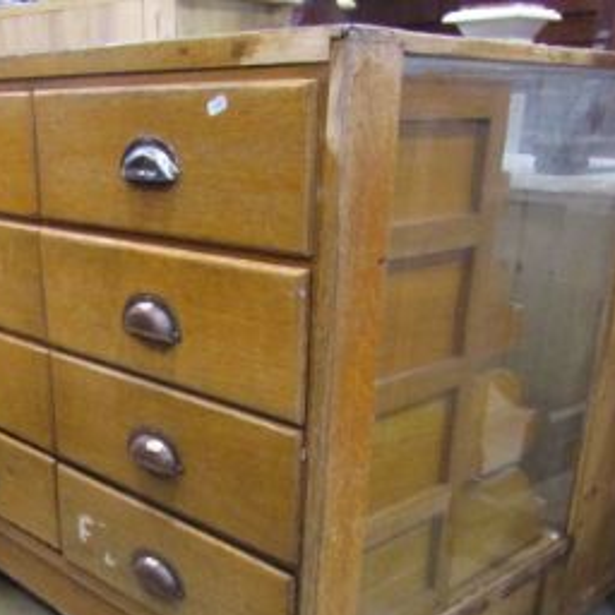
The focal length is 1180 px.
Of the bank of drawers at pixel (x=56, y=315) and the drawer at pixel (x=183, y=159), the one sitting further away is the bank of drawers.
